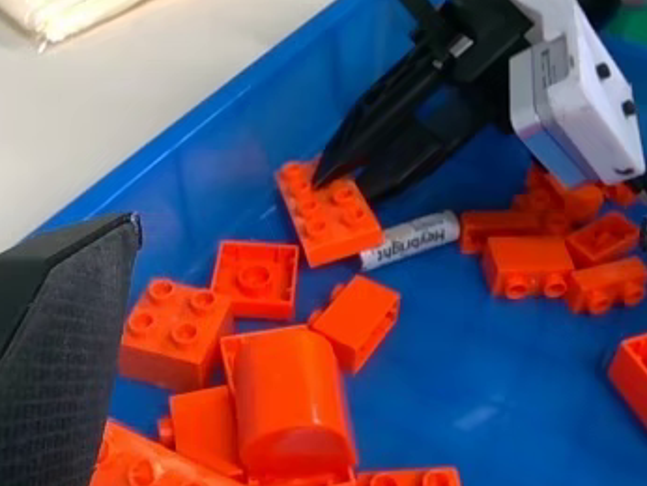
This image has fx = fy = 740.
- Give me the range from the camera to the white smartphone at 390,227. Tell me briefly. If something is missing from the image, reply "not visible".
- not visible
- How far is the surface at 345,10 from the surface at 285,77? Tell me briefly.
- My estimate is 5.8 cm.
